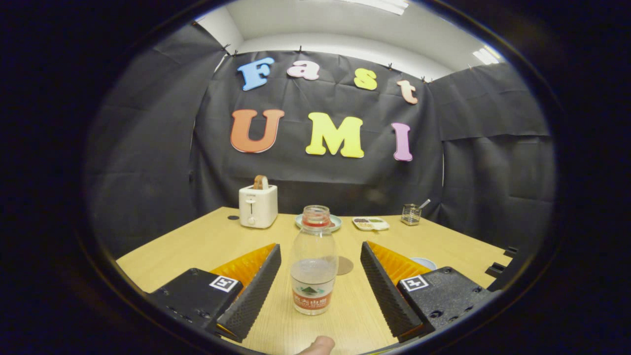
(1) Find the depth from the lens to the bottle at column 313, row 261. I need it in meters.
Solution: That's 0.156 meters.
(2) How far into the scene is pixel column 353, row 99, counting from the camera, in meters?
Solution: The depth is 0.923 meters.
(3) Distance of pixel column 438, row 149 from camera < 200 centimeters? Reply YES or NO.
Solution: YES.
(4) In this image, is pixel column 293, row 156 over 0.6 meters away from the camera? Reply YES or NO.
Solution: YES.
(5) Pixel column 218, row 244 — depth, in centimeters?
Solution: Roughly 37.6 centimeters.
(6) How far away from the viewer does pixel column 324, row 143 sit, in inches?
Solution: I'd estimate 35.2 inches.
